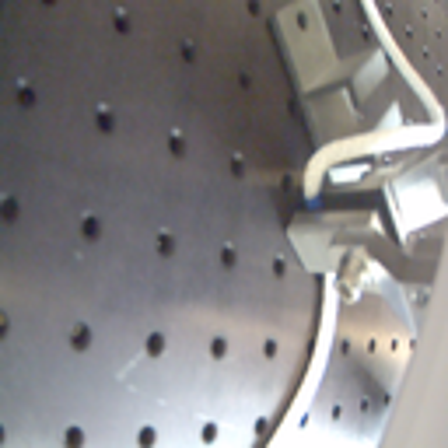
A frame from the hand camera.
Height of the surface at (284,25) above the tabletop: 0.0 cm
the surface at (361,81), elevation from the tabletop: 2.8 cm
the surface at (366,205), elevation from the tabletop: 3.4 cm
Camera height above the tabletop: 10.7 cm
